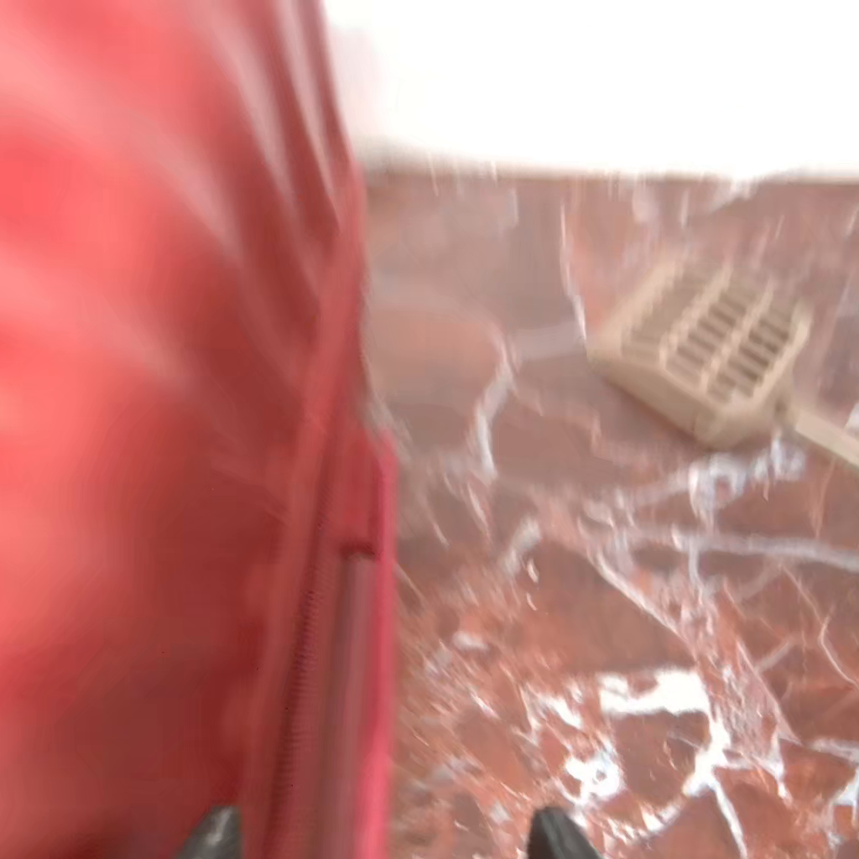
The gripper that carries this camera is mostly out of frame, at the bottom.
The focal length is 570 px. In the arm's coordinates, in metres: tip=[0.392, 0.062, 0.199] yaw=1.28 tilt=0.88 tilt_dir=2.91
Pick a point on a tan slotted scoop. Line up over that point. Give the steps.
Tan slotted scoop: at (697, 344)
Spot straight below the gripper: (412, 793)
Offset right in the picture ≈ 0.163 m
Offset up in the picture ≈ 0.213 m
Picture right, in the arm's axes = (cos(yaw), sin(yaw)) = (cos(1.28), sin(1.28)) = (0.287, 0.958)
Picture up, in the arm's axes = (-sin(yaw), cos(yaw)) = (-0.958, 0.287)
Move = offset right × picture right + offset up × picture up = 0.163 × (0.287, 0.958) + 0.213 × (-0.958, 0.287) = (-0.157, 0.217) m
Goal = tip + move = (0.392, 0.062) + (-0.157, 0.217) = (0.235, 0.279) m
Distance to move = √((-0.157)² + 0.217²) = 0.268 m
Lined up already (within 0.02 m)? 0.268 ≥ 0.02, so no
